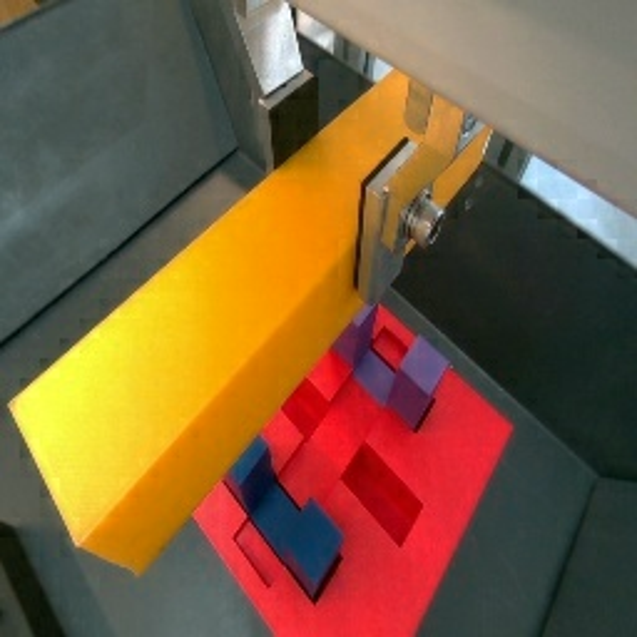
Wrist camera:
In the real scene, the point at x=230, y=182 and the board @ x=461, y=461 are separated by 0.40 m, point to point.
In the real scene, the point at x=217, y=140 and the point at x=483, y=175 are separated by 0.37 m, point to point.
In the real scene, the point at x=195, y=232 and the point at x=202, y=255 are separated by 0.41 m, point to point.
